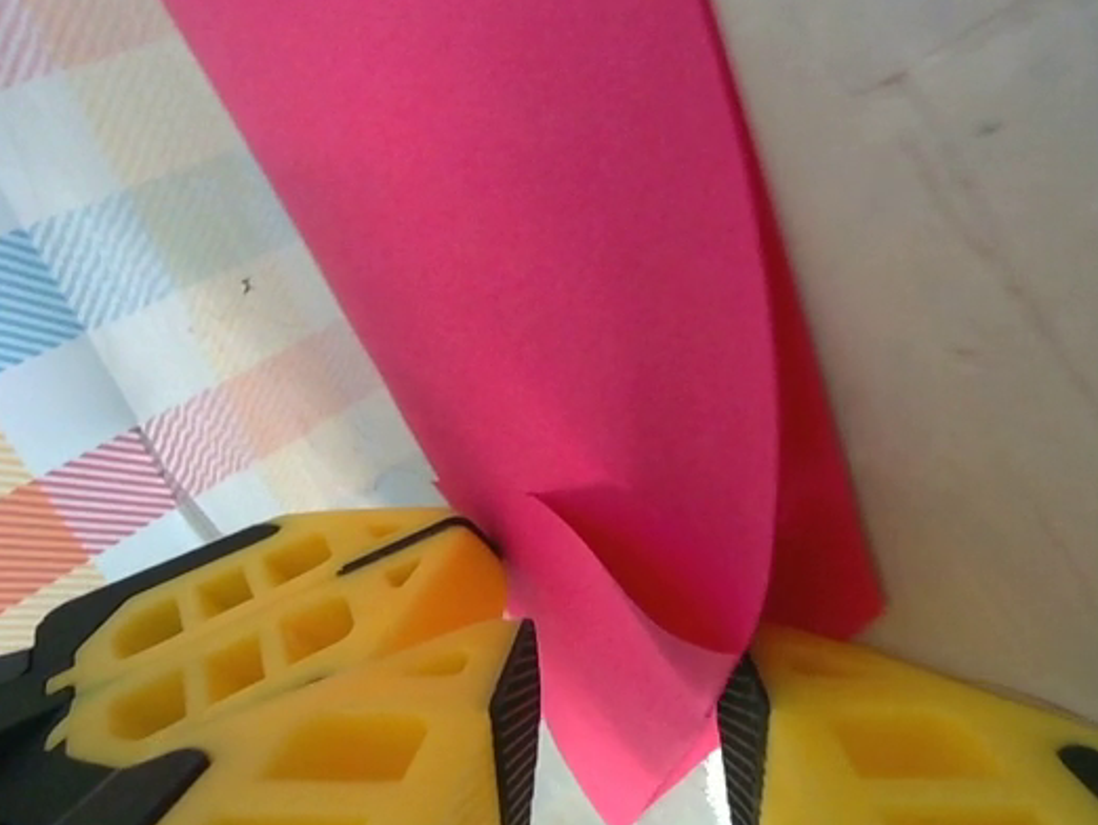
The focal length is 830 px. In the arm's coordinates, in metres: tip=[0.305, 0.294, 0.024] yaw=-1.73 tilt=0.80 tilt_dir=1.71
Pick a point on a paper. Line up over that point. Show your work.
Paper: at (459, 47)
Spot straight below the gripper: (693, 599)
Offset right in the image ≈ -0.034 m
Offset up in the image ≈ 0.058 m
Image right, in the arm's axes = (cos(yaw), sin(yaw)) = (cos(-1.73), sin(-1.73)) = (-0.159, -0.987)
Image up, in the arm's axes = (-sin(yaw), cos(yaw)) = (0.987, -0.159)
Move = offset right * image right + offset up * image up = -0.034 * (-0.159, -0.987) + 0.058 * (0.987, -0.159) = (0.063, 0.024) m
New position = tip + move = (0.305, 0.294) + (0.063, 0.024) = (0.368, 0.318) m
Length of the move = sqrt(0.063^2 + 0.024^2) = 0.067 m
Already lined up (within 0.02 m)? 0.067 >= 0.02, so no
